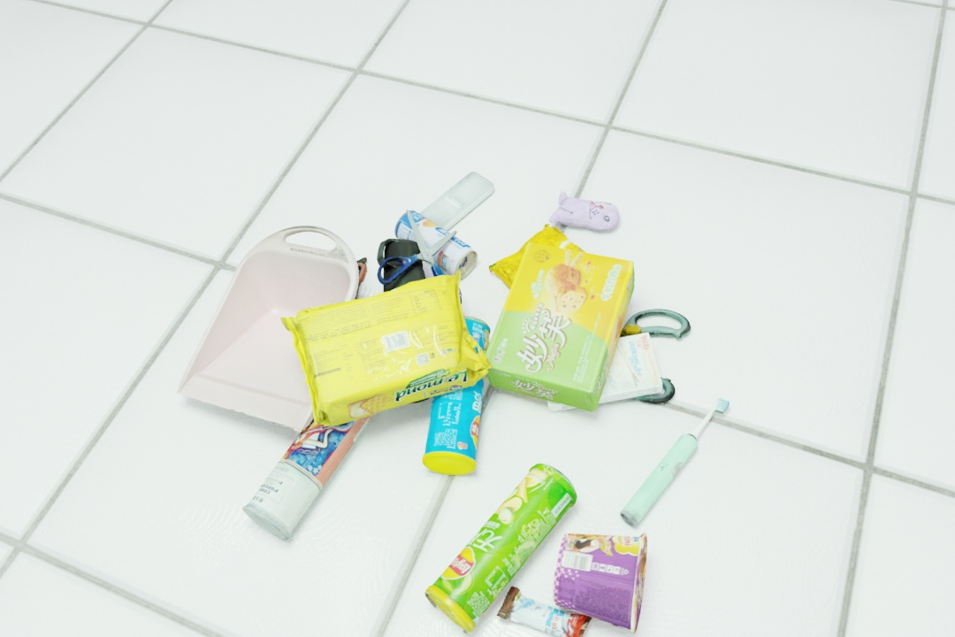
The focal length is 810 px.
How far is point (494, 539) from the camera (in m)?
0.96
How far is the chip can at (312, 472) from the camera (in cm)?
107.9
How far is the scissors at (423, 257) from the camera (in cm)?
118.8
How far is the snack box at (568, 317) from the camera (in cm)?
111.9
